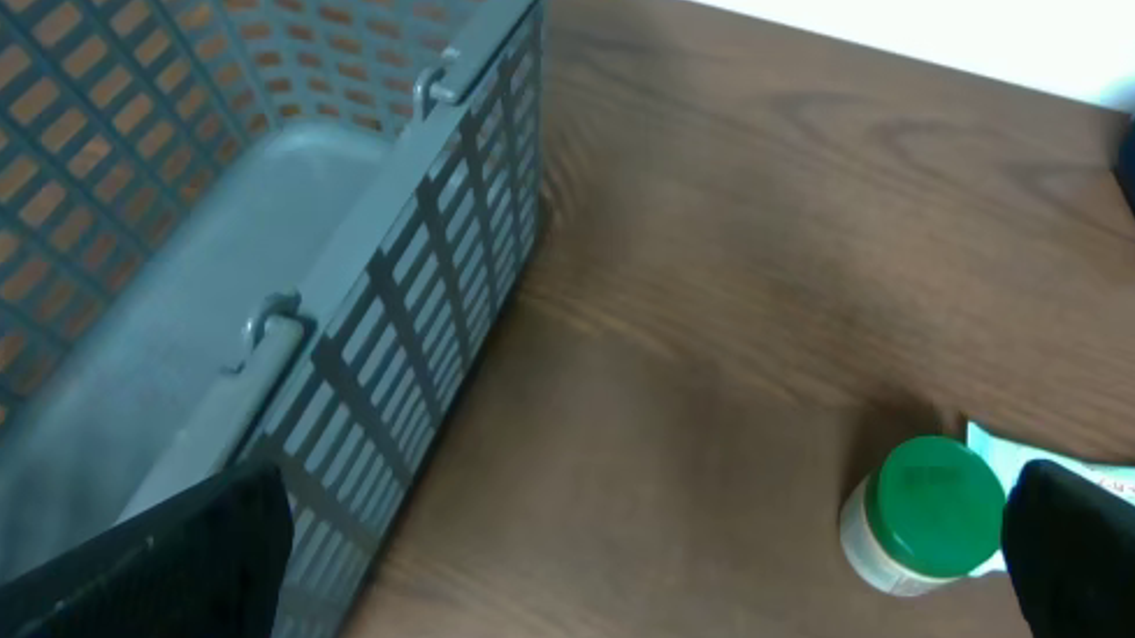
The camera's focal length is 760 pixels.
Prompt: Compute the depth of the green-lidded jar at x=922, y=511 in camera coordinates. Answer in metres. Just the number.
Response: 0.374

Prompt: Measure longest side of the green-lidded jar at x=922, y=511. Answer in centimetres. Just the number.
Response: 9.2

